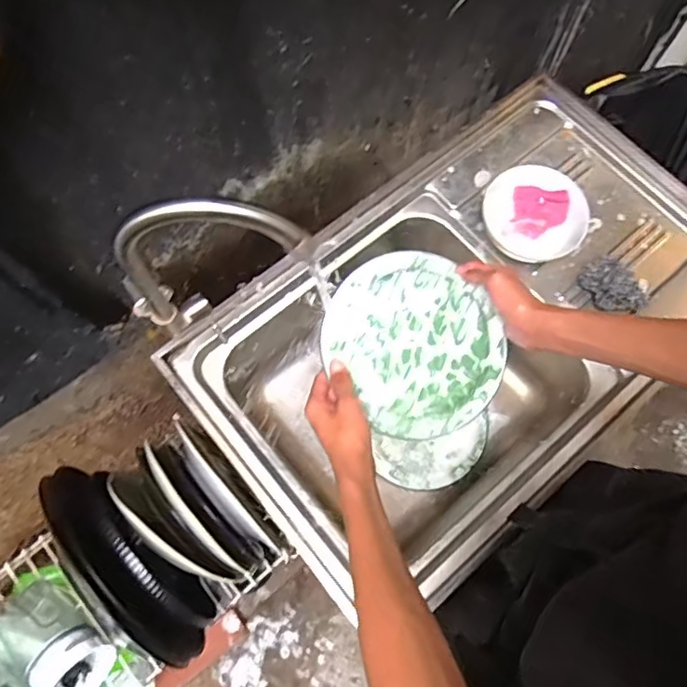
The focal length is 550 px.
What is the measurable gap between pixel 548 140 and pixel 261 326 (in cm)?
54.5

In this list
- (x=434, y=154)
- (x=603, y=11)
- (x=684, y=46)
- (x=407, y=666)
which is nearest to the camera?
(x=407, y=666)

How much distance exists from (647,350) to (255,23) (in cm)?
46.6

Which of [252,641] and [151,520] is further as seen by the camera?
[252,641]

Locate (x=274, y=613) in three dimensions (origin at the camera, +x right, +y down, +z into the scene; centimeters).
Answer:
(-16.3, 63.7, 129.4)

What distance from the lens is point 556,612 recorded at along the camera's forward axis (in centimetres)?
35.6

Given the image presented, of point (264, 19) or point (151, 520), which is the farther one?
point (151, 520)

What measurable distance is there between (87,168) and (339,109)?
32.0 cm

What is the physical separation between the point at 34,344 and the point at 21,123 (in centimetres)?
31.1

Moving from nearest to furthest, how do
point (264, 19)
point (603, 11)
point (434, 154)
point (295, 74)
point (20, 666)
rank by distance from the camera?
1. point (264, 19)
2. point (295, 74)
3. point (20, 666)
4. point (434, 154)
5. point (603, 11)

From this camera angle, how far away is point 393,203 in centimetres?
82.7

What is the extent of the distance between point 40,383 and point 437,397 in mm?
521

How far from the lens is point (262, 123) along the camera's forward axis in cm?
62.0

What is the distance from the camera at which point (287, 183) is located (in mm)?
748

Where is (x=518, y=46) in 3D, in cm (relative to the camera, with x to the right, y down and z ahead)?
(27.7, -47.2, 87.2)

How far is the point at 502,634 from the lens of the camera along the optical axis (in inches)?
18.26

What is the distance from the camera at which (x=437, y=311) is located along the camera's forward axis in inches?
24.16

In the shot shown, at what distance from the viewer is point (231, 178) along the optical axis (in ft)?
2.156

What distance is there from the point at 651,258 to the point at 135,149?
71.2 cm

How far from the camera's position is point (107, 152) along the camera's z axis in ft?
1.682

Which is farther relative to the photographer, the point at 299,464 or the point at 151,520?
the point at 299,464

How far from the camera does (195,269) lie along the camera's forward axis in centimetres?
74.4

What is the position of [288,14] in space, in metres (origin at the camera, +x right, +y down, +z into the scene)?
(-0.053, -0.315, 0.525)
